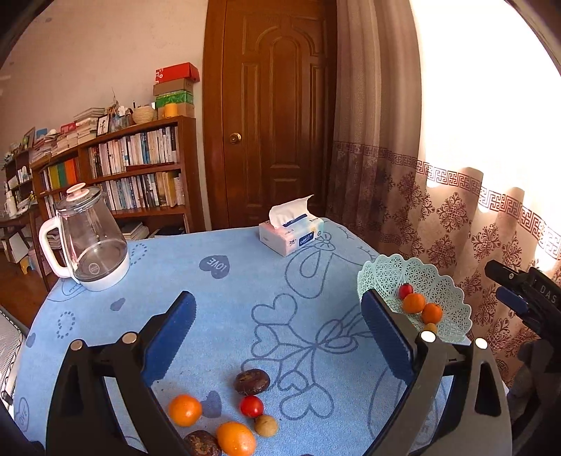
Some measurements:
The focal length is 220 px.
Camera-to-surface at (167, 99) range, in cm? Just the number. 94
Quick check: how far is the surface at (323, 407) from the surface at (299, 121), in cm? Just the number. 135
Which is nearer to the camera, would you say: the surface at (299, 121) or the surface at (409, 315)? surface at (409, 315)
